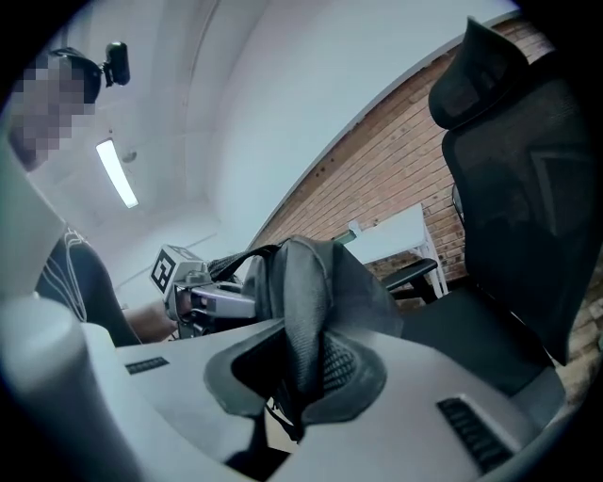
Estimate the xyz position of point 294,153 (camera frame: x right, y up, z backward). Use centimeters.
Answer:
(-6.3, 73.7, -104.1)

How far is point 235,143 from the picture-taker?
4.596 feet

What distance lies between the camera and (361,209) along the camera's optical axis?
1.046 m

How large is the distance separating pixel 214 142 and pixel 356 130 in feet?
6.742

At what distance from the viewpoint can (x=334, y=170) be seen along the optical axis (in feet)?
3.380

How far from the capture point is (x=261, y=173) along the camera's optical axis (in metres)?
1.376

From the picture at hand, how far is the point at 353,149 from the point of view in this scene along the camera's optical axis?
863mm

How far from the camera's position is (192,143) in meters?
1.547

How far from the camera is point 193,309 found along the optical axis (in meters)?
0.181

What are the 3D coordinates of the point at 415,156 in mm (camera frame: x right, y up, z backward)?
(686, 532, -644)

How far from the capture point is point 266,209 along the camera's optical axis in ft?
5.246

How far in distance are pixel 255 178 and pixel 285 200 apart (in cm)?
43.0

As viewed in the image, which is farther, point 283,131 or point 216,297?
point 283,131

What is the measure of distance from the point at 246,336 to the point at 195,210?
11.170ft

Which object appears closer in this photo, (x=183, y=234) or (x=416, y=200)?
(x=416, y=200)

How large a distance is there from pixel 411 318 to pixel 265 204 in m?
1.603

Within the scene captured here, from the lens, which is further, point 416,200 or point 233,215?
point 233,215
